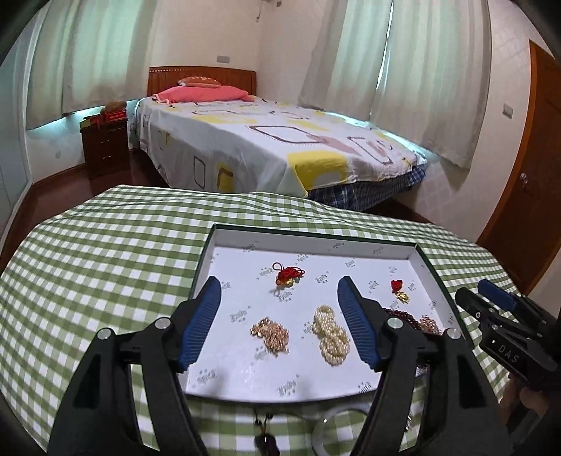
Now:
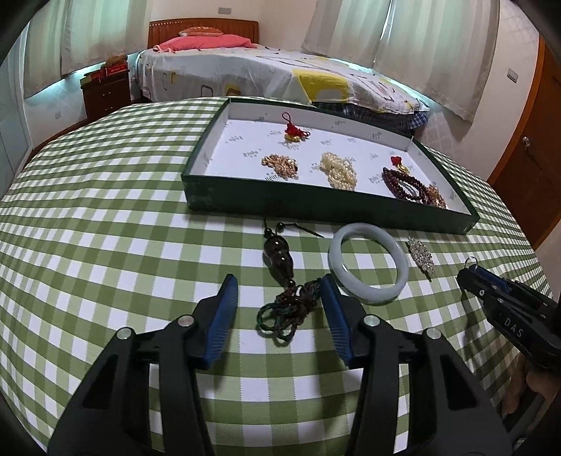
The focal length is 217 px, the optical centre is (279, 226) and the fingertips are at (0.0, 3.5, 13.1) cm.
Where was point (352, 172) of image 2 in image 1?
[345, 344]
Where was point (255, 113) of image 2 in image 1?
[244, 240]
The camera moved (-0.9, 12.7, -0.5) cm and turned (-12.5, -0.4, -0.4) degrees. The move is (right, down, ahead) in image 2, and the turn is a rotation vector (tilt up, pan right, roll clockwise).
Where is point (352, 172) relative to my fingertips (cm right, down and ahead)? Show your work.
Match in image 1: (345, 344)
Lens distortion: too large to triangulate
Depth by eye ≈ 21.3 cm
Right of the camera ≈ 7.6 cm
Down from the camera ≈ -5.7 cm
From the fingertips = (right, down, depth) − fingertips = (7.6, -5.7, 21.3) − (0.0, 3.5, 13.1) = (7.6, -9.2, 8.2) cm
Between the fingers? no
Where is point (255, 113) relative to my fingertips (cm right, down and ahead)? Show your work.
Match in image 1: (244, 240)
Lens distortion: too large to triangulate
Depth by eye ≈ 29.4 cm
Right of the camera ≈ -3.7 cm
Down from the camera ≈ -17.1 cm
From the fingertips = (right, down, depth) − fingertips = (-3.7, -17.1, 29.4) − (0.0, 3.5, 13.1) = (-3.7, -20.6, 16.3) cm
Between the fingers? no
